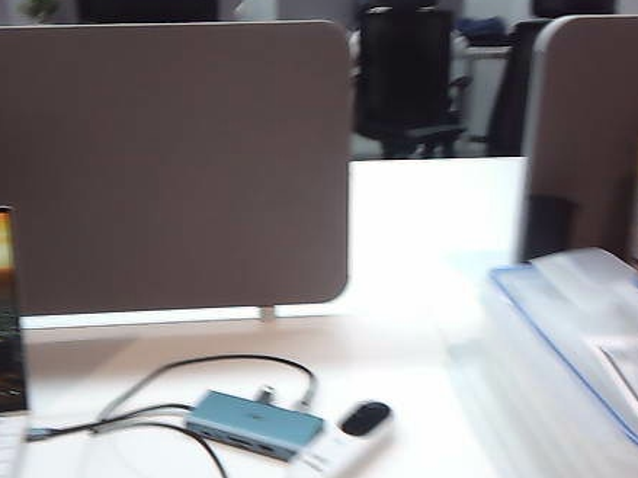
**Question:** Compare the depth of the surface at (445,146) and the surface at (409,84); which is closer to the camera? Answer in a sentence.
**Answer:** When the surface at (445,146) and the surface at (409,84) are compared by distance to the camera, the closer is the surface at (445,146).

**Question:** Compute the depth of the surface at (305,436) in camera coordinates. Answer in a sentence.
**Answer:** Relative to the camera, the surface at (305,436) sits at a depth of 57.7 centimeters.

**Question:** Depth of the surface at (334,2) from the viewer? Answer in a sentence.
**Answer:** The range from the camera to the surface at (334,2) is 397.6 centimeters.

**Question:** Checking: how far is the surface at (407,286) from my camera right now? Answer in a sentence.
**Answer:** From where the picture was taken, the surface at (407,286) is about 90.1 centimeters away.

**Question:** Who is nearer to the camera, the surface at (320,438) or the surface at (231,73)? Answer in a sentence.
**Answer:** The surface at (320,438) and the surface at (231,73) differ in depth, and the closer of them is the surface at (320,438).

**Question:** Calculate the distance from the surface at (231,73) to the surface at (409,84). Answer in a sentence.
**Answer:** The actual distance between the surface at (231,73) and the surface at (409,84) is close to 271.2 centimeters.

